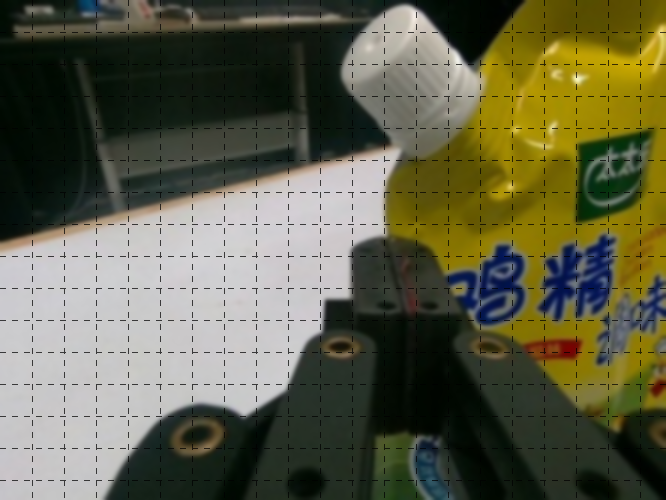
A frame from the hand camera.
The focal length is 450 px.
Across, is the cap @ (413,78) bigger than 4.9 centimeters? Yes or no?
No.
